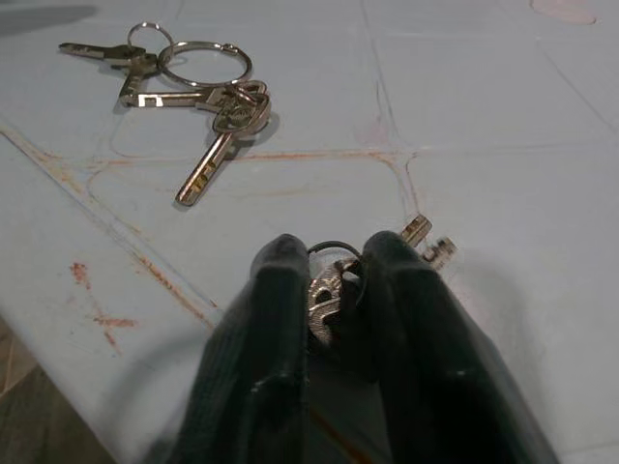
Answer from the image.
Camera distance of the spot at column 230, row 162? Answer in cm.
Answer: approx. 13.9 cm
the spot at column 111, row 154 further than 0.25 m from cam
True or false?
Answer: false
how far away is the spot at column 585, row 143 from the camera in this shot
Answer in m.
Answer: approx. 0.168 m
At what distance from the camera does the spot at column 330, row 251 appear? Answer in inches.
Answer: approx. 4.6 in
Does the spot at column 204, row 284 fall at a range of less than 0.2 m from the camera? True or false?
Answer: true
